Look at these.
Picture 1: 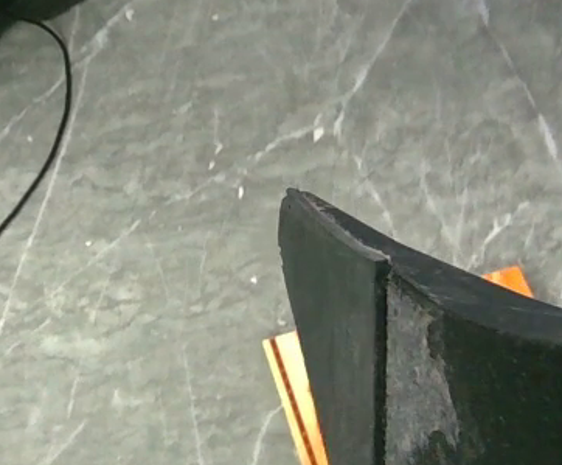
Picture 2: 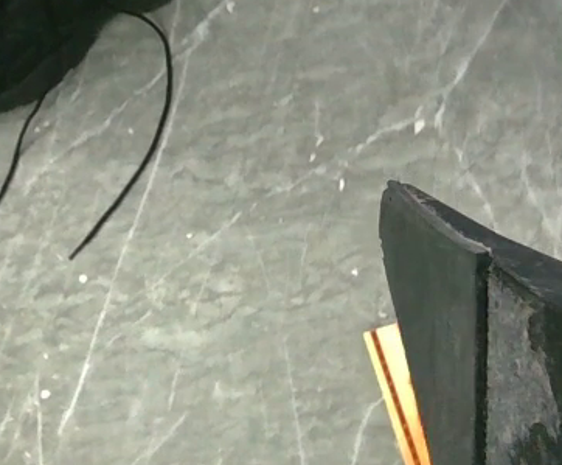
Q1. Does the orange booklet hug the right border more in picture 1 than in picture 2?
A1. No

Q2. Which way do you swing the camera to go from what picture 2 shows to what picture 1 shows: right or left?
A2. Right

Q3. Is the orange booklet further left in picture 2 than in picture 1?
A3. No

